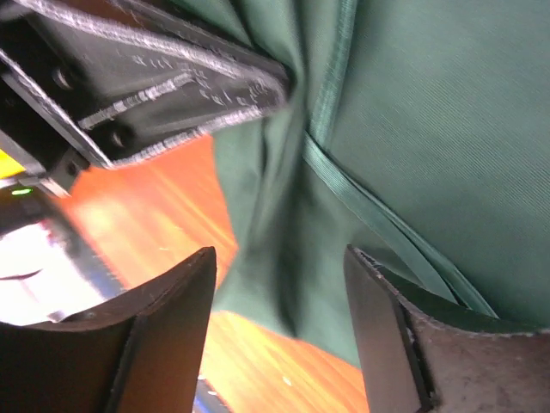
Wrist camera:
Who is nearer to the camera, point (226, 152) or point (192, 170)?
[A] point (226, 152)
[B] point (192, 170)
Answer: A
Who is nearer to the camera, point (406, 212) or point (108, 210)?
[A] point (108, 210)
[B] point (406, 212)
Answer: B
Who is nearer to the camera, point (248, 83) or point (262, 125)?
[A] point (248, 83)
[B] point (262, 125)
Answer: A
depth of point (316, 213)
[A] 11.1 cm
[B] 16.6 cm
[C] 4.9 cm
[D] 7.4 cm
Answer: B
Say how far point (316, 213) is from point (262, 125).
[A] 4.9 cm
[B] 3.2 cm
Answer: A
